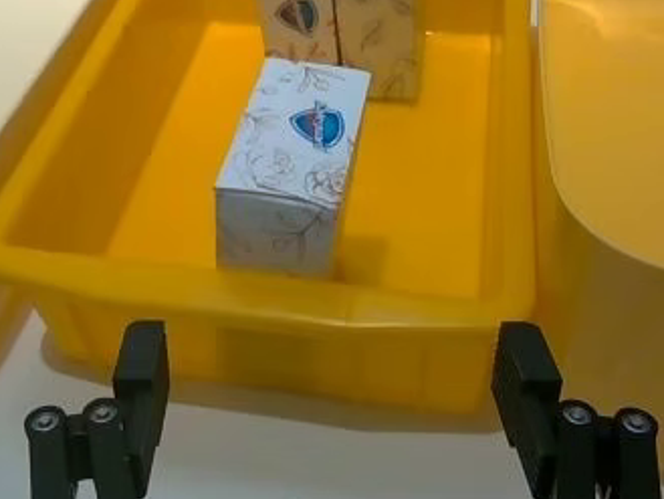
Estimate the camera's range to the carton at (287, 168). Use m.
Around 0.224 m.

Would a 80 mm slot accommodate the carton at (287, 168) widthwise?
Yes.

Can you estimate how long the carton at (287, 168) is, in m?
Around 0.067 m.

